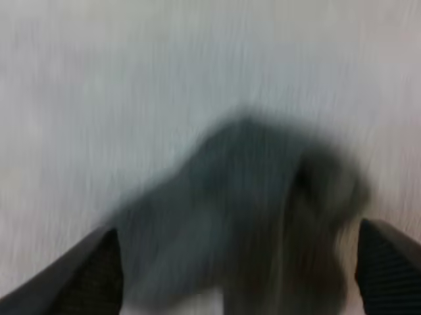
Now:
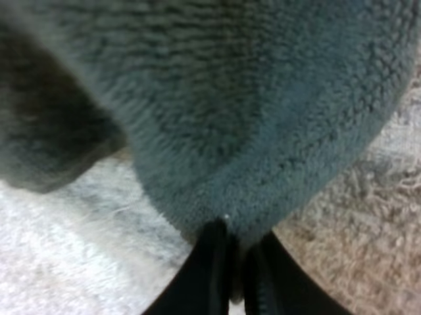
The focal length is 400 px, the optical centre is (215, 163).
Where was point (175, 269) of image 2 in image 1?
out of view
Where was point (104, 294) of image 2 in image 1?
out of view
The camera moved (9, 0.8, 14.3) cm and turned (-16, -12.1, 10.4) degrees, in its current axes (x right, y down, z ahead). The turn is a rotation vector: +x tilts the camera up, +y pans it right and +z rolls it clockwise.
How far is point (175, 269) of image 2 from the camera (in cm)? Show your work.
In image 1: out of view, so can't triangulate
Depth by eye ≈ 16.5 cm
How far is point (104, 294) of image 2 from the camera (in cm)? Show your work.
In image 1: out of view, so can't triangulate
Depth by eye ≈ 18.8 cm
